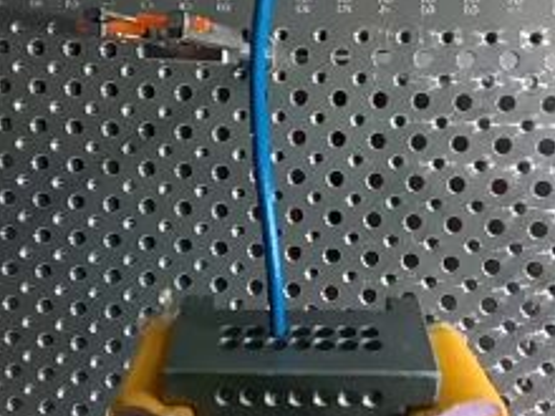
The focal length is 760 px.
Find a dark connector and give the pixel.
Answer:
(301, 349)

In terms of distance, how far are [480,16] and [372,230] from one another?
0.376 ft

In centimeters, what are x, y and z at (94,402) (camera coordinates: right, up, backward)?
(-10.3, -11.0, -42.8)

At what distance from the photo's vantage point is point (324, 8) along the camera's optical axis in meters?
0.373

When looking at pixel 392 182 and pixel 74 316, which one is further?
pixel 74 316

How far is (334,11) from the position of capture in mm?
372

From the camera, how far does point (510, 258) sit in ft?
1.222

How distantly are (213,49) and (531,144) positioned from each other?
178mm

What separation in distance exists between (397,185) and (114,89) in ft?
0.512

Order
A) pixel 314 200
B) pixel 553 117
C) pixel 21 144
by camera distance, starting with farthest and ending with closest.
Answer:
pixel 21 144 → pixel 314 200 → pixel 553 117

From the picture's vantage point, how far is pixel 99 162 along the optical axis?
0.406m

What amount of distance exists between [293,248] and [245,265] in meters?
0.027

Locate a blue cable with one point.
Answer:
(263, 165)

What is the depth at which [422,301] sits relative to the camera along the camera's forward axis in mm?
383

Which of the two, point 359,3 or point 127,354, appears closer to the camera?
point 359,3

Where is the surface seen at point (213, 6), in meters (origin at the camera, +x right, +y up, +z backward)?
(-0.032, 0.100, -0.383)

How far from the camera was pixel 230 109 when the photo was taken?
38.9cm

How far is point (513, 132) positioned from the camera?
1.194 ft

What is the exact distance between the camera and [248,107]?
0.386 m
